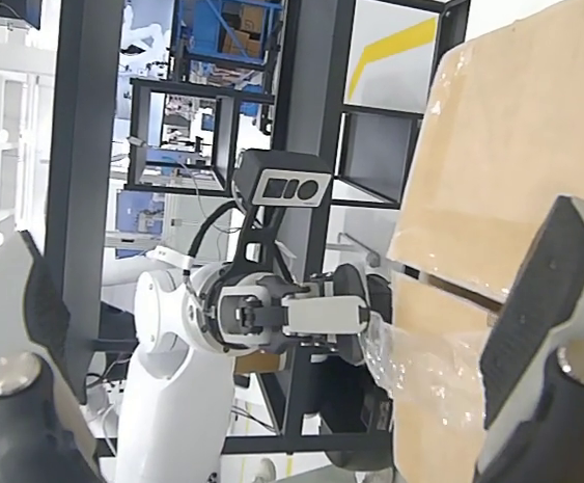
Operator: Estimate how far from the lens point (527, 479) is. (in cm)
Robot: 6.5 cm.
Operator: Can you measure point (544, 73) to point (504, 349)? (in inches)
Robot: 5.4 in.
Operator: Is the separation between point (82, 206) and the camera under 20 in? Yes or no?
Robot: No.
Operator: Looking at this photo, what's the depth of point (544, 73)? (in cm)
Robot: 18.2 cm.
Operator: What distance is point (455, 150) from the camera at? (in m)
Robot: 0.237 m.
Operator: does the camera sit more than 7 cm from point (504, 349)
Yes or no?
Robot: Yes.
